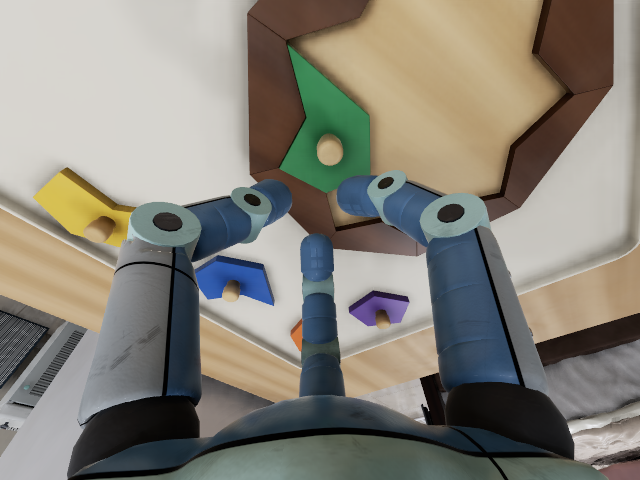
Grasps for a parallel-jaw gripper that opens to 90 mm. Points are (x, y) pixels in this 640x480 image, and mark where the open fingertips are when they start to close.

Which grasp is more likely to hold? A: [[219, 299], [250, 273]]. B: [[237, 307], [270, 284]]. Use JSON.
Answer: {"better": "A", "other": "misses"}

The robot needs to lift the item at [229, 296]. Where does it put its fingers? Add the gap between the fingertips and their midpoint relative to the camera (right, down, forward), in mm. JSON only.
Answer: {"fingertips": [[226, 263], [238, 304]], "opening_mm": 59, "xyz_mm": [-81, 43, 250]}

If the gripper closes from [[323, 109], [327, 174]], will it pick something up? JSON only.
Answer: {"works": true}

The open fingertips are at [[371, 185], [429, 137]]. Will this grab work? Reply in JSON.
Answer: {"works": false, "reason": "misses"}

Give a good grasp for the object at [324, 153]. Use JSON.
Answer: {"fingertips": [[298, 143], [358, 145]]}

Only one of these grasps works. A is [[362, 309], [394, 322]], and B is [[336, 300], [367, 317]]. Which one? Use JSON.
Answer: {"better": "A", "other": "finger_hits_object"}

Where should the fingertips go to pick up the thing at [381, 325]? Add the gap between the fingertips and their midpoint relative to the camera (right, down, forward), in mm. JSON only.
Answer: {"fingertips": [[367, 315], [395, 313]], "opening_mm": 30, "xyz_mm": [66, 80, 289]}

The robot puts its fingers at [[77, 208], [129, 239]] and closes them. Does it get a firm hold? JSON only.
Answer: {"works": true}

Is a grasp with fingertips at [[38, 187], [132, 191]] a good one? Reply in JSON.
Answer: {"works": false, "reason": "misses"}

